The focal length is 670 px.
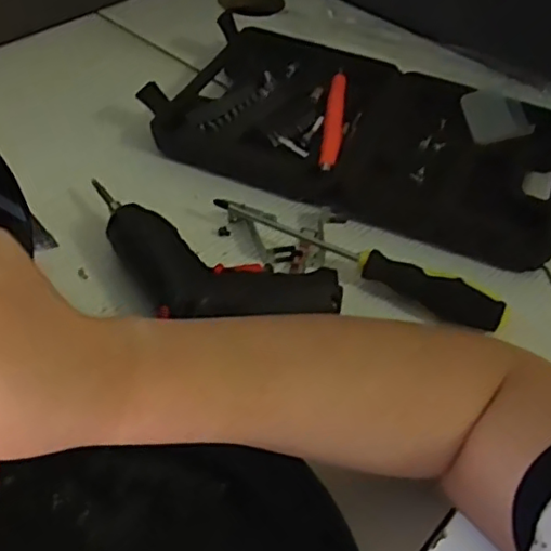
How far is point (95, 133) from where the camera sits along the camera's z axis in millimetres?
606

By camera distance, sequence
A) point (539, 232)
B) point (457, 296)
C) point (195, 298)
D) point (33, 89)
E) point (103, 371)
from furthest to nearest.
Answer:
point (33, 89) > point (539, 232) > point (457, 296) > point (195, 298) > point (103, 371)

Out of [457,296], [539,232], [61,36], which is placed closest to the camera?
[457,296]

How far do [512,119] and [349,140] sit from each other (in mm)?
158

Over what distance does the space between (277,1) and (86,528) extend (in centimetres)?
66.3

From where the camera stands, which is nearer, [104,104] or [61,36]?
[104,104]

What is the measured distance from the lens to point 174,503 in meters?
0.35

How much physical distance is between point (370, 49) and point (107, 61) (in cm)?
28.5

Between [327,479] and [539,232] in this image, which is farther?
[539,232]

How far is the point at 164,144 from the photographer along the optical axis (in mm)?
574

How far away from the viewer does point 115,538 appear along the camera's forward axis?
34.4 centimetres

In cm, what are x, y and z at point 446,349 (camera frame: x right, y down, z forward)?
(8.4, 3.6, 33.3)

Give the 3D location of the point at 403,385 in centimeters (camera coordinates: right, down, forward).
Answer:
(6.0, 5.2, 31.5)

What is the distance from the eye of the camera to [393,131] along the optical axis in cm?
61.5

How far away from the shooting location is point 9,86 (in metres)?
0.62

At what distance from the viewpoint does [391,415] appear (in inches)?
12.28

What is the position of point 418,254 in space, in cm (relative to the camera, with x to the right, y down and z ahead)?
(11.1, -1.6, 52.6)

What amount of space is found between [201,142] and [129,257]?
16.4 cm

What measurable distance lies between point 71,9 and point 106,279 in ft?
1.72

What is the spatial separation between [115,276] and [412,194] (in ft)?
0.85

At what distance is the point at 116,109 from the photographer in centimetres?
62.8

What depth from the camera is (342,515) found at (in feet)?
1.09
